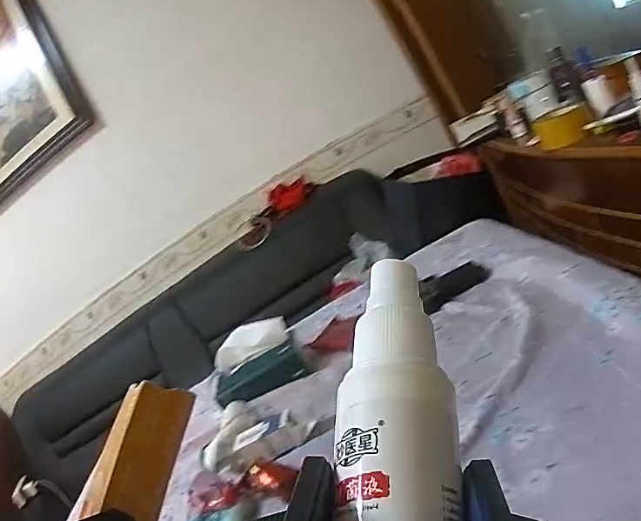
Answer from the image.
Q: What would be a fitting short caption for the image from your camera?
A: White bottle above a cluttered table
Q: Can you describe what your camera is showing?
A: A white bottle with a red label stands between dark gripper fingers, in front of a cluttered surface with a pale floral cover, with a black sofa against the wall behind it.
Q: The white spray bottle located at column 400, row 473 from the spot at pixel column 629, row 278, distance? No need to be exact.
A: 51 cm.
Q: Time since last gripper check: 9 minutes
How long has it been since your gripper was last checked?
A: 9 minutes
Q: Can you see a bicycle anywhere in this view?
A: No, there is no bicycle in view.
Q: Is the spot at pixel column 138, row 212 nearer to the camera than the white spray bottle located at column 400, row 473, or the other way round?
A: The white spray bottle located at column 400, row 473.
